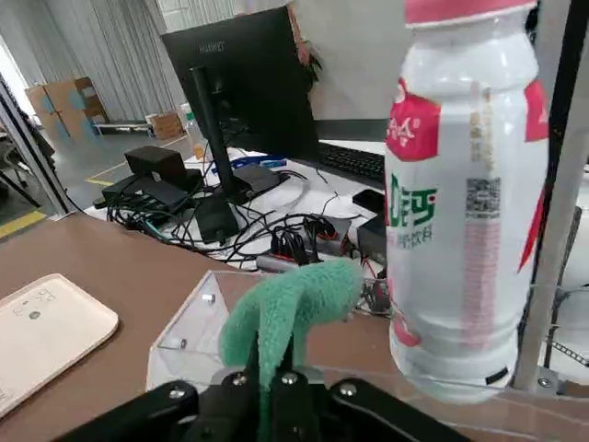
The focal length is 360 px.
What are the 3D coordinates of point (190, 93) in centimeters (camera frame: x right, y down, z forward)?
(-28.0, -34.5, 94.8)

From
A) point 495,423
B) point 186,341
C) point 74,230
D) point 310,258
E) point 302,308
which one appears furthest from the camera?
point 74,230

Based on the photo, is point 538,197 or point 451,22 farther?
point 538,197

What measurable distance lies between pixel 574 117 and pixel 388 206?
169 mm

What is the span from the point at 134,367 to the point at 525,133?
524 millimetres

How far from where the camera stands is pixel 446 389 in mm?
178

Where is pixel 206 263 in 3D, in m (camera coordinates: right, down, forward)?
(-0.169, 0.078, 0.677)

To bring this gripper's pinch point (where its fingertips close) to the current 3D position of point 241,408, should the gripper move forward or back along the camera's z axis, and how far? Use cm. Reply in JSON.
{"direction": "back", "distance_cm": 6.3}

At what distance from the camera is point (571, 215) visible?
0.26 meters

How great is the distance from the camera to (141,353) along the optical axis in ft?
1.66

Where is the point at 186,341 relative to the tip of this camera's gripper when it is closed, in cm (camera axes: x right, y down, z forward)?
(-6.6, 2.6, 8.5)

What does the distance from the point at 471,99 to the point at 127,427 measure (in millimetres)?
137

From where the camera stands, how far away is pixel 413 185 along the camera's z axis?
0.14 m

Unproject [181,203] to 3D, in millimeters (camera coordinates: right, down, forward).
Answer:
(-273, -47, 852)

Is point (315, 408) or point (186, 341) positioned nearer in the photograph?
point (315, 408)

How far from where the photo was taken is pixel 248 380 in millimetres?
107

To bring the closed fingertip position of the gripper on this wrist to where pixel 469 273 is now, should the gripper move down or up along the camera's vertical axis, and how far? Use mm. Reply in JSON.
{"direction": "up", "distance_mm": 34}

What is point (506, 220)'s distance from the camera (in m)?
0.13

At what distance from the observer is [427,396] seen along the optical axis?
0.617ft

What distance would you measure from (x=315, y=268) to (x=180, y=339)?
0.429 ft

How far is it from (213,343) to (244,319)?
139 mm

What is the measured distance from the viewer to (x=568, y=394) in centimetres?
35.7

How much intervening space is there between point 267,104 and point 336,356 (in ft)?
1.88

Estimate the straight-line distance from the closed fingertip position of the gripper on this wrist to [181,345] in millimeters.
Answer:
108

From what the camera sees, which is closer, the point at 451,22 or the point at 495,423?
the point at 451,22

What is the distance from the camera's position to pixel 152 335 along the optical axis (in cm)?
53.4

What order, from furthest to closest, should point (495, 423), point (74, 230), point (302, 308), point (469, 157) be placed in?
point (74, 230)
point (495, 423)
point (302, 308)
point (469, 157)
